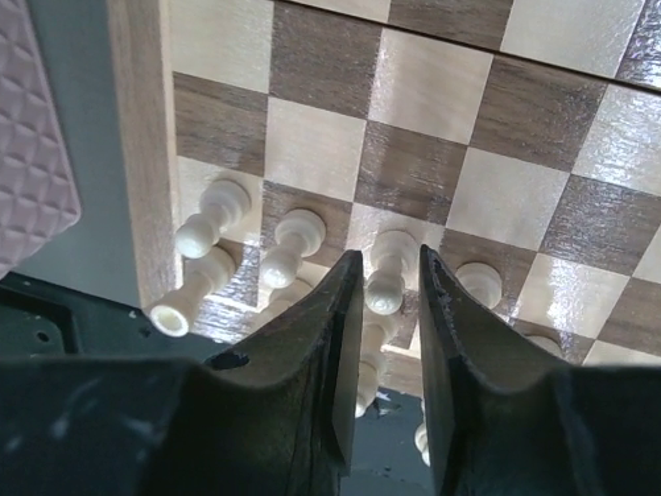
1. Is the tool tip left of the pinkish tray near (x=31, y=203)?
nope
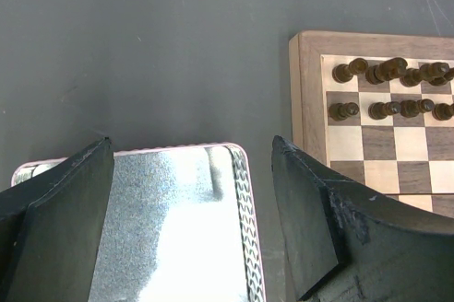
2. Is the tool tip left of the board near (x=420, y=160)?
yep
